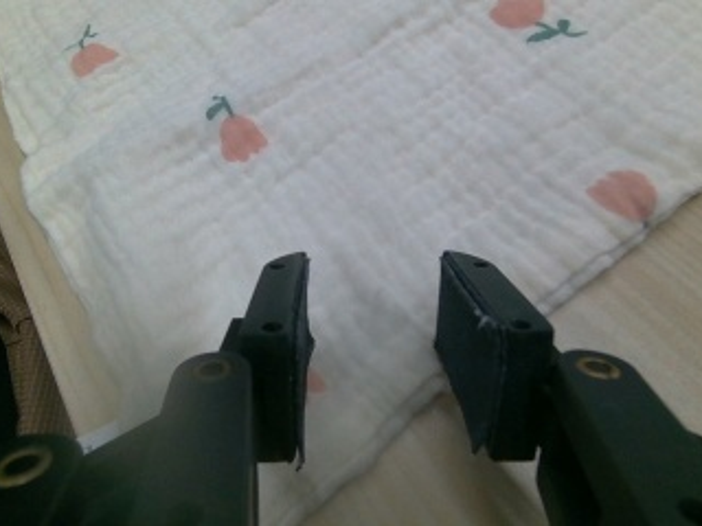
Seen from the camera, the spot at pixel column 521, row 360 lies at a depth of 0.068 m.
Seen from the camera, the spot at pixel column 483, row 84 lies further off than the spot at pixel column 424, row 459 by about 0.041 m.
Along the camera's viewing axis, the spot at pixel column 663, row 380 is 0.105 m out.
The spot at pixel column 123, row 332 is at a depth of 0.128 m.
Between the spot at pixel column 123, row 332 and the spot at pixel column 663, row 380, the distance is 0.132 m.
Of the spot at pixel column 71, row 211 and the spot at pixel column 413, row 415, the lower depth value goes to the spot at pixel column 413, row 415.
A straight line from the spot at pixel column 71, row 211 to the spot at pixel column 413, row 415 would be 0.122 m long.
